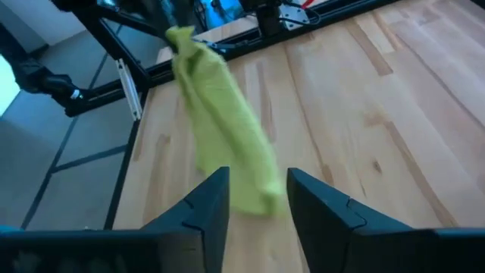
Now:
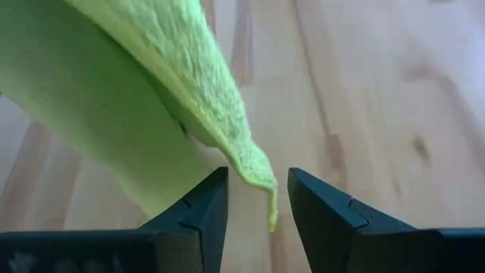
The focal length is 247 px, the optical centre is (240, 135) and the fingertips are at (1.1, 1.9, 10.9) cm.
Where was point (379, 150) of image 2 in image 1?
[352, 170]
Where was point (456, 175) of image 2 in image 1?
[398, 180]
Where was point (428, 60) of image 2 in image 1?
[380, 112]
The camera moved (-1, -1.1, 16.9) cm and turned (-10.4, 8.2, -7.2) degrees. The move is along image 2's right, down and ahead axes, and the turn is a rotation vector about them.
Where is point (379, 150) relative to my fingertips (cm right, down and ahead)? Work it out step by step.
In image 1: (352, 170)
Lens distortion: small
With the camera's turn undone = (352, 170) rotated by (10.4, -8.2, 7.2) degrees = (308, 135)
Shift in x = 308 − 379 = -71 px
Pixels from centre = 308 − 240 = 68 px
Depth = (focal length × move right − pixels from centre × move ahead) / shift = (247 × (-1) − 68 × 16.9) / (-71) = (-247 − 1149.2) / (-71) = -1396.2 / (-71) = 19.7 cm
Right of the camera = (x − centre x) × depth / focal length = (379 − 240) × 19.7 / 247 = 11.1 cm
Down from the camera = (y − centre y) × depth / focal length = (150 − 135) × 19.7 / 247 = 1.2 cm
Offset = (right, down, depth) − fingertips = (11.1, 1.2, 19.7) − (1.1, 1.9, 10.9) = (10.0, -0.7, 8.8) cm
Is that point where the fingertips would close? no
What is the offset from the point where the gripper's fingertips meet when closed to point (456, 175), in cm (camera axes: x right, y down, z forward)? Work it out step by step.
In image 1: (398, 180)
Lens distortion: small
With the camera's turn undone = (398, 180) rotated by (10.4, -8.2, 7.2) degrees = (346, 149)
Shift in x = 346 − 456 = -110 px
Pixels from centre = 346 − 240 = 106 px
Depth = (focal length × move right − pixels from centre × move ahead) / shift = (247 × (-1) − 106 × 16.9) / (-110) = (-247 − 1791.4) / (-110) = -2038.4 / (-110) = 18.5 cm
Right of the camera ≈ 16.4 cm
Down from the camera ≈ 3.0 cm
Offset = (right, down, depth) − fingertips = (16.4, 3.0, 18.5) − (1.1, 1.9, 10.9) = (15.3, 1.1, 7.6) cm
Is that point where the fingertips would close? no
